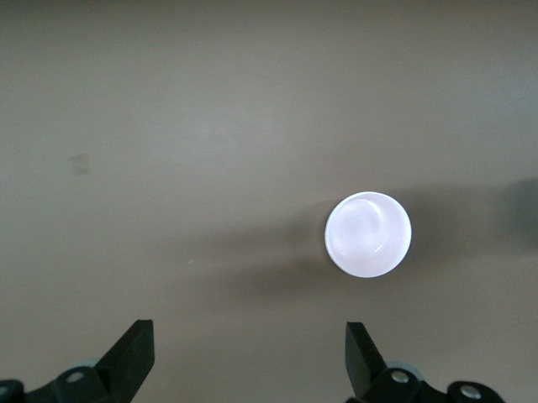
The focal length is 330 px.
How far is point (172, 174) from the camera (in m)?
0.470
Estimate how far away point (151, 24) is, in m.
0.448
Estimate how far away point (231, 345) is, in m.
0.499
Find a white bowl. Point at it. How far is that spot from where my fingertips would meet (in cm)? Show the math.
Where the fingertips would meet: at (251, 328), depth ≈ 16.4 cm
White bowl: at (368, 226), depth ≈ 48.8 cm
Forward = object depth - fingertip depth = 48.8 - 16.4 = 32.4 cm
Right of the fingertips ≈ 15.6 cm
Down from the fingertips ≈ -3.0 cm
Total distance = √(forward² + right² + down²) = √(32.4² + 15.6² + (-3.0)²) = 36.1 cm
